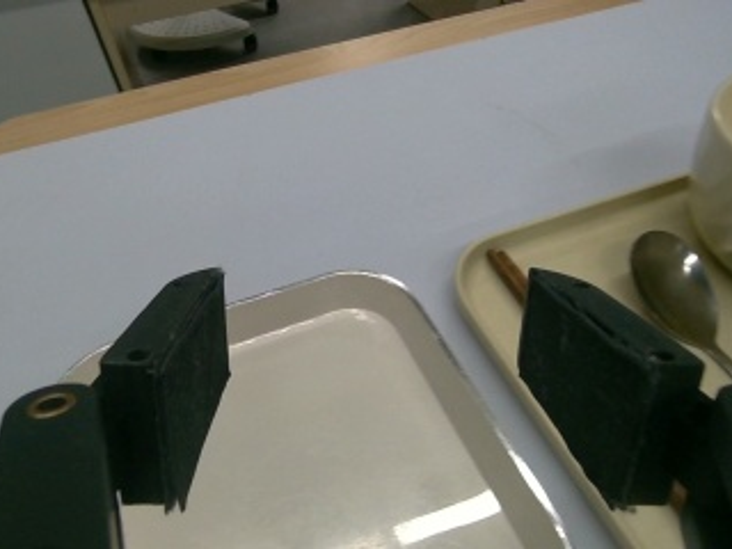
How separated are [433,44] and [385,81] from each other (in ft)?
0.39

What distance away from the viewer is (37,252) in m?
0.25

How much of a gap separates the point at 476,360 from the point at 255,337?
0.313 ft

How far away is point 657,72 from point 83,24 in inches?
47.94

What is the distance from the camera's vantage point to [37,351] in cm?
21.1

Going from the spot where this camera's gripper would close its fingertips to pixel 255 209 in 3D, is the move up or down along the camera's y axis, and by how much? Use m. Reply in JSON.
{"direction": "up", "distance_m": 0.044}

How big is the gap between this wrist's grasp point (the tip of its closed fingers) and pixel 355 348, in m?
0.10

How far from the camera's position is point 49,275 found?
0.24 m

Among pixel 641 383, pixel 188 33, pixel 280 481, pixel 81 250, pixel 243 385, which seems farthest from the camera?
pixel 188 33

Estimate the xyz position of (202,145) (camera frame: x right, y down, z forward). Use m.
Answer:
(-0.108, -0.085, 0.318)

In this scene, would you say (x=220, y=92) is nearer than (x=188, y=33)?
Yes

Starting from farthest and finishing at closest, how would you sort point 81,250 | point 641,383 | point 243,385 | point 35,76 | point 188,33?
point 188,33 → point 35,76 → point 81,250 → point 243,385 → point 641,383

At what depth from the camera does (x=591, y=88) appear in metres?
0.36

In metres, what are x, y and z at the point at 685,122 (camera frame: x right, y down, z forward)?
(0.200, -0.096, 0.330)

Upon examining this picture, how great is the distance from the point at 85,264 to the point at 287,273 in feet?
0.35

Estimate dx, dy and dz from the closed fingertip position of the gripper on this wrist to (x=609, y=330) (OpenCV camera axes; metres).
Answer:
(0.039, 0.001, -0.032)

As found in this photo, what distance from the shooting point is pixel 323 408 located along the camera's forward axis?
19.3cm

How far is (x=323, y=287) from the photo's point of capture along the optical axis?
0.718 feet

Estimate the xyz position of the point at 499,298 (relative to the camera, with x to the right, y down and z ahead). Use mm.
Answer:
(60, 11, 229)

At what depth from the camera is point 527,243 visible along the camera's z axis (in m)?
0.25

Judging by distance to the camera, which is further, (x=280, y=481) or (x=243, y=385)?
(x=243, y=385)

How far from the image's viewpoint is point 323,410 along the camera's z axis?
192mm

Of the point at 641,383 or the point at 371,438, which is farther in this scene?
the point at 371,438

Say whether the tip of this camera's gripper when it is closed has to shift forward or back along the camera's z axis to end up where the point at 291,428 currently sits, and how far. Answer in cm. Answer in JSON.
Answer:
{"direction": "forward", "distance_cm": 7.3}

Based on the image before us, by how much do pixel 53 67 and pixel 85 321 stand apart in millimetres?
1217

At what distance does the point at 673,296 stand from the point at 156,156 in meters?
0.29

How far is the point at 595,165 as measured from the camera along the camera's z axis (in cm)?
30.0
